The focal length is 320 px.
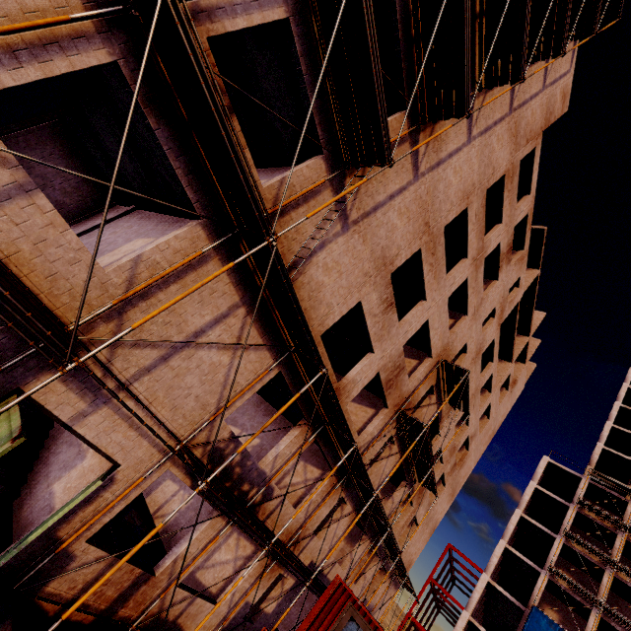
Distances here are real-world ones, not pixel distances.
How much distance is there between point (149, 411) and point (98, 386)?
3.99 feet

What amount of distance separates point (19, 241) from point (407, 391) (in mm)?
15828

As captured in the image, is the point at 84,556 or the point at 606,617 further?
the point at 606,617

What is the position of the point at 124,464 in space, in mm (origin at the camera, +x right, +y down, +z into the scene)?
(-4564, 3573, 7547)

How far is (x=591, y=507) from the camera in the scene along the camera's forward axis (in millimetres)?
33594

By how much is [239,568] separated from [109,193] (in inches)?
566

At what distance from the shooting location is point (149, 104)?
5.86 meters

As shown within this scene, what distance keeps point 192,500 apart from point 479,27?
23.1 metres

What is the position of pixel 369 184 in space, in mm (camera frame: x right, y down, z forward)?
(1748, -4251, 10266)

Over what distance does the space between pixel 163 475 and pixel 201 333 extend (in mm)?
13425

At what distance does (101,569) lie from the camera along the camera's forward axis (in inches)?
312

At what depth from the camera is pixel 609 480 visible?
34875 mm

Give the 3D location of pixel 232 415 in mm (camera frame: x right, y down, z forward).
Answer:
(-5001, 6007, 18938)

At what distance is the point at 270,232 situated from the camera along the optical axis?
632 centimetres

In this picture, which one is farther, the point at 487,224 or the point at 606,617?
the point at 606,617

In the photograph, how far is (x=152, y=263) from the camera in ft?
21.9

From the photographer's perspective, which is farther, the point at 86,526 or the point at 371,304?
the point at 371,304

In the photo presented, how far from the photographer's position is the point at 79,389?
645 cm

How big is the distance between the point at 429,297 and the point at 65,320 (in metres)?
13.7

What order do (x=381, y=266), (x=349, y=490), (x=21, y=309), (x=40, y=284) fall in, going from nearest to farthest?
1. (x=21, y=309)
2. (x=40, y=284)
3. (x=381, y=266)
4. (x=349, y=490)

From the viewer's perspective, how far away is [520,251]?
73.7 feet

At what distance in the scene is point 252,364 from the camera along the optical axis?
9.23 m

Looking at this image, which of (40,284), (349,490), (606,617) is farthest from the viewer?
(606,617)
